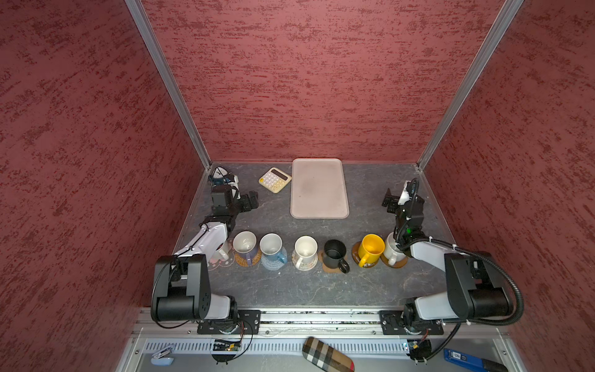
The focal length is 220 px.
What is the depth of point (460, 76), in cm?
90.1
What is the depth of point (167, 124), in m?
0.927
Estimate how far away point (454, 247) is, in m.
0.523
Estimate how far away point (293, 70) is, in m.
0.872
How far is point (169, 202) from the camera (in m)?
0.946
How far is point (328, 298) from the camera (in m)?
0.813
